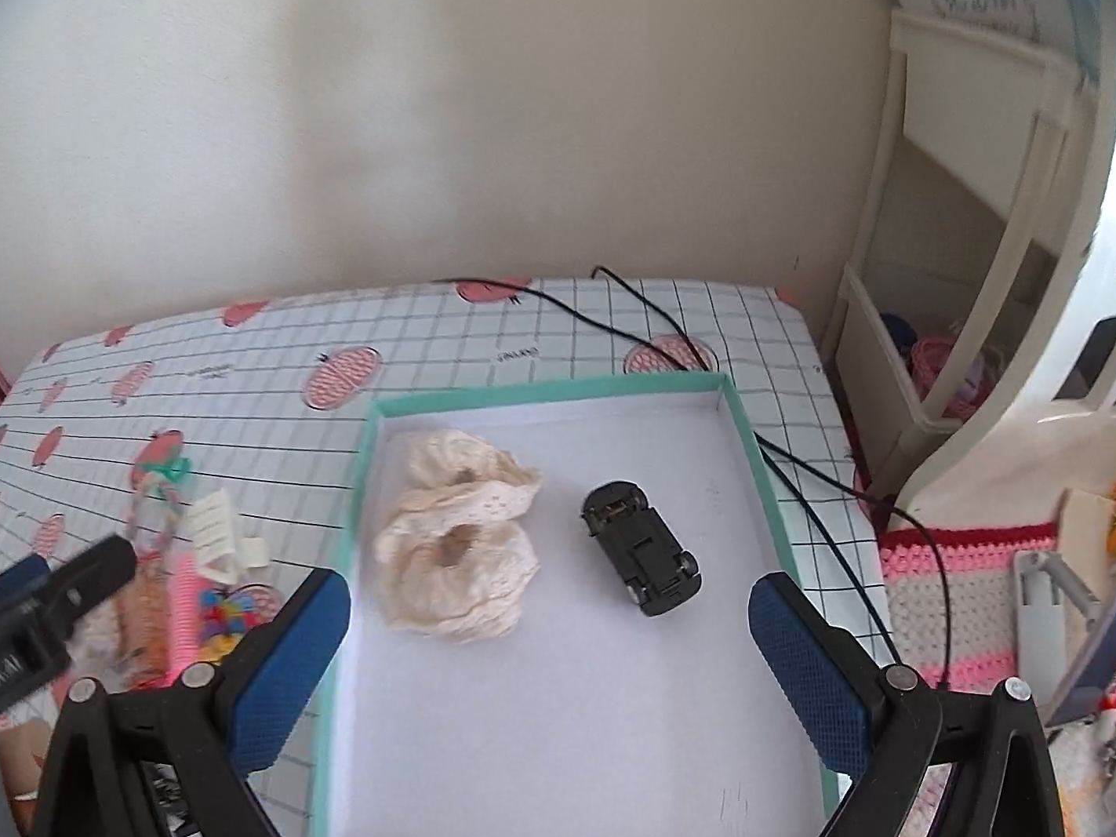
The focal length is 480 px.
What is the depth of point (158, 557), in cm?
25.5
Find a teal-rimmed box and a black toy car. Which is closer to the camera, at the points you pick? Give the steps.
Teal-rimmed box: pixel (416, 404), depth ≈ 30.3 cm
Black toy car: pixel (652, 563), depth ≈ 21.9 cm
Depths: 21.9 < 30.3
Closer: black toy car
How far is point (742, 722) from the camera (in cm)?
18.8
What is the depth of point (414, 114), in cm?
36.4
